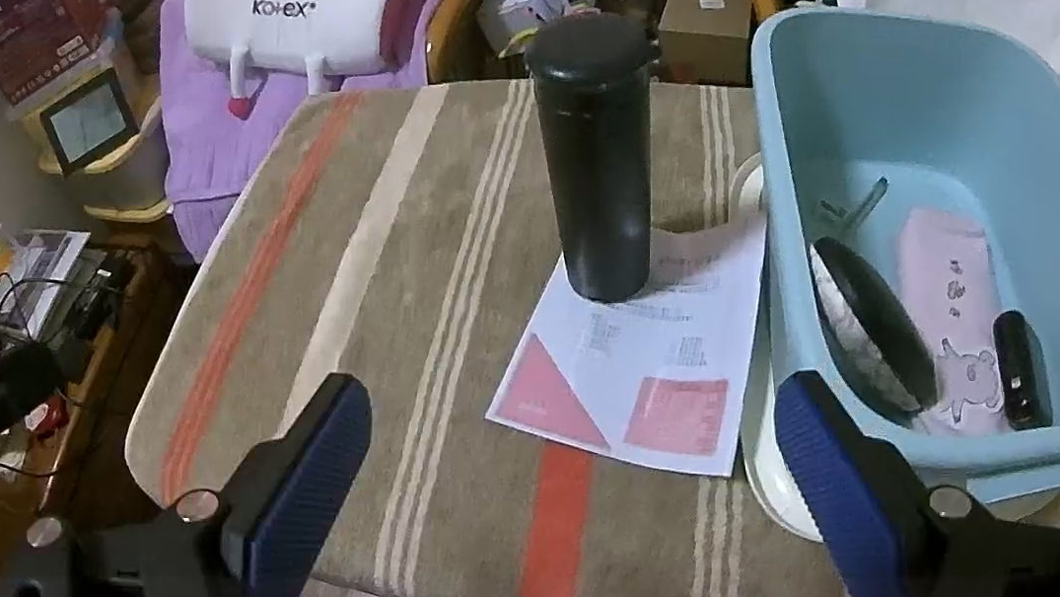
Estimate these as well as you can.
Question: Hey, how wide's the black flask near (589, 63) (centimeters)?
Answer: 6.0

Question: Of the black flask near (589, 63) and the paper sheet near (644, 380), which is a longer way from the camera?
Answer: paper sheet

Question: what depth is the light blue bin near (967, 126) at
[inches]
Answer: 17.3

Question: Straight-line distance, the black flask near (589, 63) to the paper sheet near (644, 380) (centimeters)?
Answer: 21.6

